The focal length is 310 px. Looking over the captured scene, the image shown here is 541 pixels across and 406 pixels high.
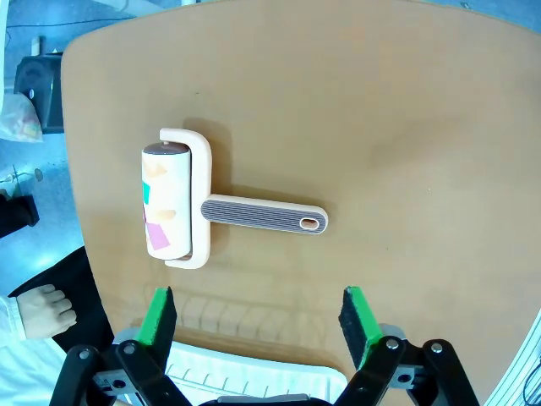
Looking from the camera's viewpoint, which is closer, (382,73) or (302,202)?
(382,73)

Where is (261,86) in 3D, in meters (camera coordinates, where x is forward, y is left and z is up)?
(0.254, 0.008, 0.106)

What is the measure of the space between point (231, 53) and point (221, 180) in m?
0.121

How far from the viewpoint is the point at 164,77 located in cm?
27.2

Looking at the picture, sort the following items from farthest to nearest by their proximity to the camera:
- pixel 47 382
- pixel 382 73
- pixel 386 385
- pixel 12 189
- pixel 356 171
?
pixel 12 189
pixel 47 382
pixel 356 171
pixel 382 73
pixel 386 385

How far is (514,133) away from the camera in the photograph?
0.204m

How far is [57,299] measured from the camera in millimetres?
470

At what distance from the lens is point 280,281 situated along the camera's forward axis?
31.8cm

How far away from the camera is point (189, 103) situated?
27.5 cm

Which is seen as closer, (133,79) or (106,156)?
(133,79)

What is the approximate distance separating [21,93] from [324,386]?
1.165 m

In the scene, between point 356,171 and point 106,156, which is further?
point 106,156

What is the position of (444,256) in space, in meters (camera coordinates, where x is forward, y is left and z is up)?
(0.262, -0.166, -0.046)

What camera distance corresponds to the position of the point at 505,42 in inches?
7.08

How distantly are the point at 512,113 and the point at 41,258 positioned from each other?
2.207 metres

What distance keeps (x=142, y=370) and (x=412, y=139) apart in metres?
0.246

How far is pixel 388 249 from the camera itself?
0.274 meters

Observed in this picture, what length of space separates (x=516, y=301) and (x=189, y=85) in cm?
41.3

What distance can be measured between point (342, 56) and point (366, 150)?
8.3 cm

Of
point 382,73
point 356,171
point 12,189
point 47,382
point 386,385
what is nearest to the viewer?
point 386,385

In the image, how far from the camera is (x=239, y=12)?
23.4 centimetres

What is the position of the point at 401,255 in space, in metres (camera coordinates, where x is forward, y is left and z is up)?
(0.273, -0.124, -0.045)

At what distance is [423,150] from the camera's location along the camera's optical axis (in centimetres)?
23.5
